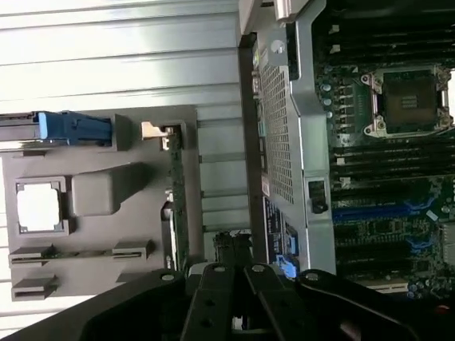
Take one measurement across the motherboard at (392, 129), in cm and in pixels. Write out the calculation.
True span ~ 29.1 cm
Endpoints: (392, 20), (392, 292)
Span in the image = 292 - 20 = 272 px
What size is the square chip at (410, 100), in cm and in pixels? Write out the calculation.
True span ~ 6.3 cm
Endpoints: (408, 71), (412, 129)
Span in the image = sqrt((412 - 408)**2 + (129 - 71)**2) = 58 px
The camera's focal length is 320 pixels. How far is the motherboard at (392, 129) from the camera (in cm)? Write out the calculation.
Distance from the camera = focal length * true span / span in the image = 320 * 29.1 / 272 = 34.2 cm
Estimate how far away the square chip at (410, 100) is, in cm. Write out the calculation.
Distance from the camera = focal length * true span / span in the image = 320 * 6.3 / 58 = 34.8 cm
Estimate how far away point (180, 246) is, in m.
0.29
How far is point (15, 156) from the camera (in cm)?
34.6
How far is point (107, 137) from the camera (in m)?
0.30
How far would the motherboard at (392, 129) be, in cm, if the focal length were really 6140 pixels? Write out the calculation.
Distance from the camera = focal length * true span / span in the image = 6140 * 29.1 / 272 = 656.9 cm
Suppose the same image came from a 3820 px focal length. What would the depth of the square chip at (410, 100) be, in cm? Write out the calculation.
Distance from the camera = focal length * true span / span in the image = 3820 * 6.3 / 58 = 414.9 cm
